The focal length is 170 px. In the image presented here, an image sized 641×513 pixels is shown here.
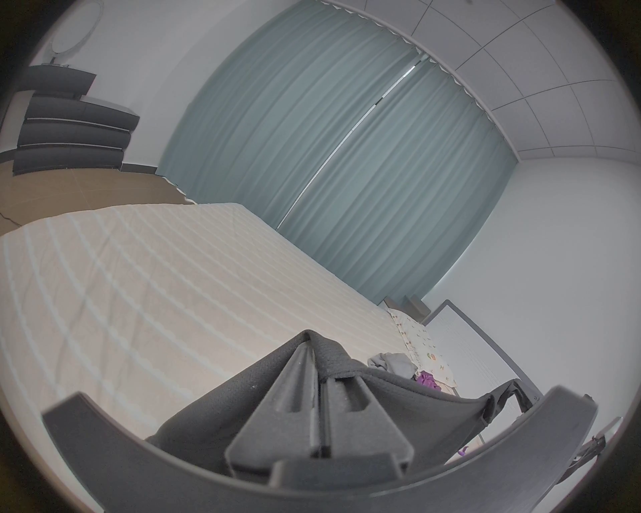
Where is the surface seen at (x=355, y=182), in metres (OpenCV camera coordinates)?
(0.310, -0.642, 1.416)

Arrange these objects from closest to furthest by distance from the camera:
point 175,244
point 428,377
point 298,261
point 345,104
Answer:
1. point 175,244
2. point 428,377
3. point 298,261
4. point 345,104

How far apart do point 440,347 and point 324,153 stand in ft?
6.274

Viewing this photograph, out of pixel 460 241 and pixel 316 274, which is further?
pixel 460 241

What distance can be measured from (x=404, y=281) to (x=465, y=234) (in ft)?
2.876

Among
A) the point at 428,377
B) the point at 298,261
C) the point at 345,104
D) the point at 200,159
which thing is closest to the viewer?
the point at 428,377

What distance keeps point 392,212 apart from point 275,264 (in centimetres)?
118.0

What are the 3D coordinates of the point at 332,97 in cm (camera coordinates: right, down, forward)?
(10.6, -140.1, 118.6)

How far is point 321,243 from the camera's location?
1585 millimetres

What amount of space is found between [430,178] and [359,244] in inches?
36.97

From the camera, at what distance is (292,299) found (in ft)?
2.208

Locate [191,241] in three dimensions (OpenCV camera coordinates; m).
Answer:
(-0.447, -0.053, 0.517)

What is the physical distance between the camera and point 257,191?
144.7 cm

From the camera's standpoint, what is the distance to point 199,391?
0.213 metres

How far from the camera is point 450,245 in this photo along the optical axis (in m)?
1.566

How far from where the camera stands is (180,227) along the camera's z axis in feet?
1.724

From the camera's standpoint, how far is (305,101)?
1.200 meters

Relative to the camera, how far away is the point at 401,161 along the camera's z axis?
134.5 cm

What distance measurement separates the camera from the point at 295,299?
686 millimetres

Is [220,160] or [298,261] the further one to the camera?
[220,160]

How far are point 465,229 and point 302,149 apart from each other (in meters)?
1.831

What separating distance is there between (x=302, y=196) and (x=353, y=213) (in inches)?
18.48

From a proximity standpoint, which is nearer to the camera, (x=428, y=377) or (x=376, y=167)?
(x=428, y=377)
